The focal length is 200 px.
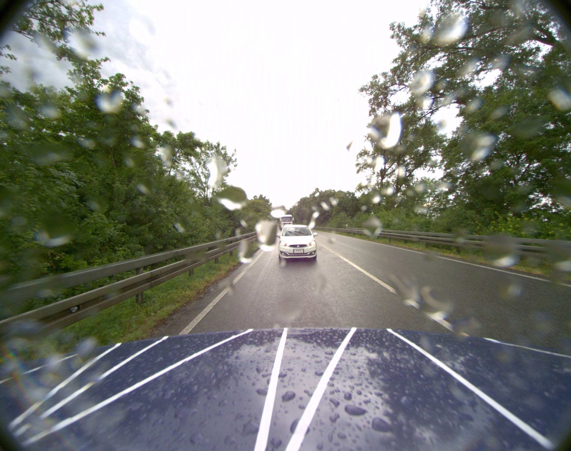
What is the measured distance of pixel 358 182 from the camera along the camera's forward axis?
40864 millimetres

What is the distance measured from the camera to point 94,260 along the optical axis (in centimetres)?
515

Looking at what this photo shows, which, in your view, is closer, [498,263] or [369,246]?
[498,263]

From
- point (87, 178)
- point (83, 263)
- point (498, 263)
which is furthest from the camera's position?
point (498, 263)

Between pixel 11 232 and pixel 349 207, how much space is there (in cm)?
3965

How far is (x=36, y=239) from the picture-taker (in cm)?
365

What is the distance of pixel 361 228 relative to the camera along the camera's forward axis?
74.1 feet

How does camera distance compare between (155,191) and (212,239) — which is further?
(212,239)

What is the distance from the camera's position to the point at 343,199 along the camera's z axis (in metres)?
41.0

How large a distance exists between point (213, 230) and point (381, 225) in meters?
15.5

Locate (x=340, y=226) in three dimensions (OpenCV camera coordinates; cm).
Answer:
(872, -13, 3278)

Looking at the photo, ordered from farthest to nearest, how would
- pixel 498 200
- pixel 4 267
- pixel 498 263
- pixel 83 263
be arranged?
pixel 498 200, pixel 498 263, pixel 83 263, pixel 4 267

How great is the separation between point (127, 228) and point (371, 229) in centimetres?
1973

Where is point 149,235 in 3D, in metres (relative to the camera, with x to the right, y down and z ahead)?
(-5.01, 0.27, 7.32)

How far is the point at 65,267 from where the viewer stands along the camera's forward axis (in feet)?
14.8

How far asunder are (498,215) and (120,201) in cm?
1604

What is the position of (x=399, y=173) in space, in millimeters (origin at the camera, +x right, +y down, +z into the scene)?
(20016, -9627, 35629)

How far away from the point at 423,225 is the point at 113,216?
18135 mm

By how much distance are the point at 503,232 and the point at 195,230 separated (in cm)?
1377

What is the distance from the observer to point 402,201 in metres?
40.2

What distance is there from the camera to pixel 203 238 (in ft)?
31.6

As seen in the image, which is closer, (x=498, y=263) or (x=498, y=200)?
(x=498, y=263)

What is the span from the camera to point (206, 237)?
11226 mm
